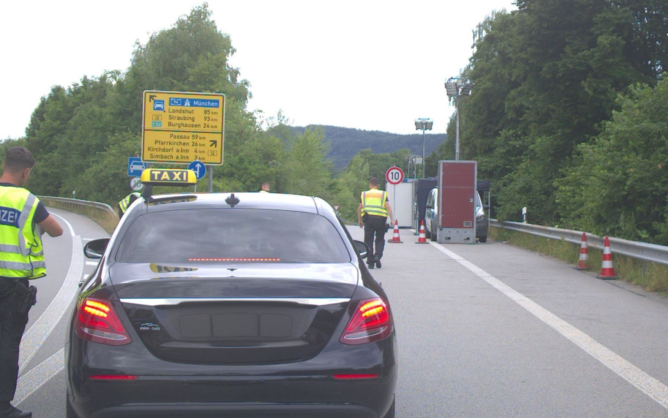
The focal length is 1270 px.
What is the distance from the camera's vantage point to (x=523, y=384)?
10.1 metres

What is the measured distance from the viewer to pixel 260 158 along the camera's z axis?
6093cm

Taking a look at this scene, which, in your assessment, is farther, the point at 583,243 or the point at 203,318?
the point at 583,243

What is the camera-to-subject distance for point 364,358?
6.38m

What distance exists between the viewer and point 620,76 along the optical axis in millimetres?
40453

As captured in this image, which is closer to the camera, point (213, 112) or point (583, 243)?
point (583, 243)

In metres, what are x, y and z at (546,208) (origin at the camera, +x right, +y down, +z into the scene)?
(7.67, -0.02, 46.09)

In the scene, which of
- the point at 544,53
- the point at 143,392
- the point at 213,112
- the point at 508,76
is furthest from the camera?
the point at 508,76

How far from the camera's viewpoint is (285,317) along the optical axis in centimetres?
640

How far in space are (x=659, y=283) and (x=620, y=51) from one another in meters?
20.0

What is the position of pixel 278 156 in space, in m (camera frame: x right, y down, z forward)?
(-2.79, -2.64, 63.73)

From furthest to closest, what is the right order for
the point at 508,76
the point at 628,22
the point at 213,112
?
1. the point at 508,76
2. the point at 213,112
3. the point at 628,22

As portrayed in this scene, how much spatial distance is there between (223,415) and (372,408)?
740mm

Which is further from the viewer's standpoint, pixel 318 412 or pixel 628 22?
pixel 628 22

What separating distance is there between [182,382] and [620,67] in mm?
36078

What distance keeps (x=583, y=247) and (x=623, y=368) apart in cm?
1882

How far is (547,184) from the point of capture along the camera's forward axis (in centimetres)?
4739

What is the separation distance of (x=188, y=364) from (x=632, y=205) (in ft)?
66.9

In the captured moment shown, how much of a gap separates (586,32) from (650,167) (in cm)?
1803

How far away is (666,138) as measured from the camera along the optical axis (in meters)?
24.5

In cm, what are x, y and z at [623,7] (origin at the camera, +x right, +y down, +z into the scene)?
(964, -667, 4244)

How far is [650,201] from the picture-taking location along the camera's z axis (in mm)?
24842

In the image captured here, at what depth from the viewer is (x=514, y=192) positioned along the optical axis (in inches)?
1926
